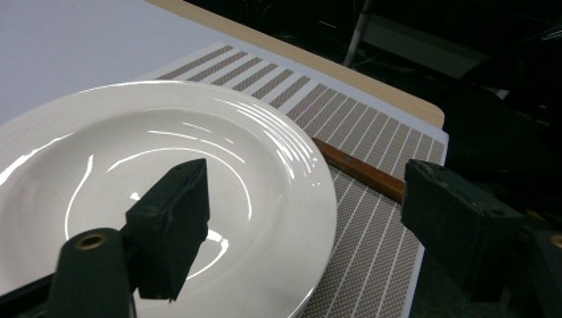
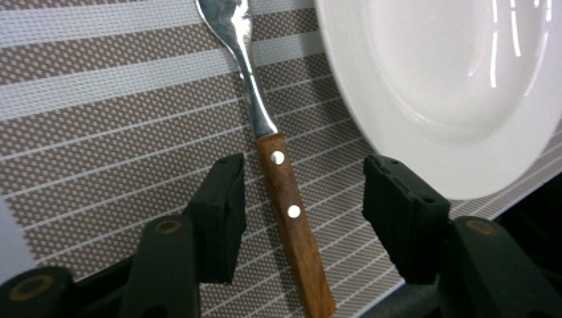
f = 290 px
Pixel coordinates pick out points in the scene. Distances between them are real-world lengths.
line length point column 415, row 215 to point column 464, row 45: 16.6 cm.
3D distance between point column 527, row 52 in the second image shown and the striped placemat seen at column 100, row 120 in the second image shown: 25.1 cm.
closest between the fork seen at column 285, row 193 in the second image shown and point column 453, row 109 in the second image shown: The fork seen at column 285, row 193 in the second image shown.
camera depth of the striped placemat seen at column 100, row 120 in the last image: 10.8 cm.
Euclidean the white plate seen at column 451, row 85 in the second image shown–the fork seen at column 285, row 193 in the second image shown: 13.1 cm.
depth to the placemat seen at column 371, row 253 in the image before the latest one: 19.6 cm.
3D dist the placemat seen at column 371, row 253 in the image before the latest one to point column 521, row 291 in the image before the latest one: 13.9 cm.
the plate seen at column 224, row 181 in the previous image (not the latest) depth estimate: 20.5 cm.
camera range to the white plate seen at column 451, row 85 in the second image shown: 18.0 cm.
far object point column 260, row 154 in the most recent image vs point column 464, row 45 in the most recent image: Point column 464, row 45 in the most recent image.
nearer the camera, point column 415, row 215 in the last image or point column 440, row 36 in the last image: Point column 415, row 215 in the last image.
